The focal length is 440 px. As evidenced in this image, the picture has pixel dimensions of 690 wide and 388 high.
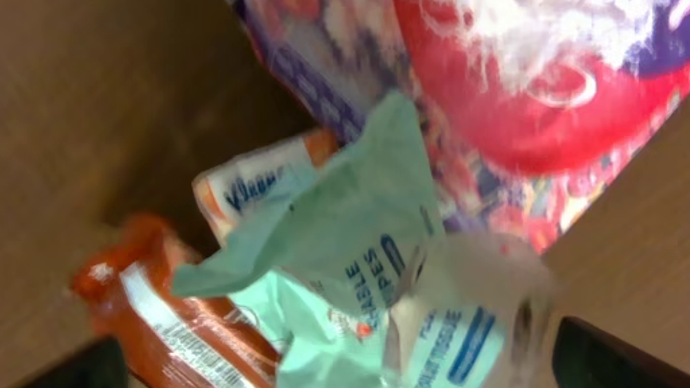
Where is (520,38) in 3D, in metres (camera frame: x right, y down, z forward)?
(0.051, -0.045, 0.129)

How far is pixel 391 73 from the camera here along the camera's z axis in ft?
0.435

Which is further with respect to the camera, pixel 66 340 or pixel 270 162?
pixel 66 340

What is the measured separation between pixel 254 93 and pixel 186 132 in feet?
0.103

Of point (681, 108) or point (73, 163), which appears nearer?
point (73, 163)

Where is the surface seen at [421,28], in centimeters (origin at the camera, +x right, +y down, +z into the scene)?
(2.2, -4.8, 13.0)

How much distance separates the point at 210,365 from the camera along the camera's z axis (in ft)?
0.514

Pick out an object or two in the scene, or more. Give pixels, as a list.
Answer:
- teal tissue packet [360, 274]

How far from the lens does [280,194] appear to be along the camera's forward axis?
0.496 ft

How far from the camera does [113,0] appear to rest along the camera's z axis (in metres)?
0.170

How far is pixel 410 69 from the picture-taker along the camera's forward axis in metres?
0.132

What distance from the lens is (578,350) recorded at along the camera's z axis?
8.7cm

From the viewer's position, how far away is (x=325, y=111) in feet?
0.460

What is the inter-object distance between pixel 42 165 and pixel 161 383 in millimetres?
98

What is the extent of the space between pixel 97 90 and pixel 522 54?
15.6 cm

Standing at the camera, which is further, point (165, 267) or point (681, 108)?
point (681, 108)

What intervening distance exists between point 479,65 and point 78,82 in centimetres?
15.0

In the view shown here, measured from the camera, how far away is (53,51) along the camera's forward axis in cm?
16.8
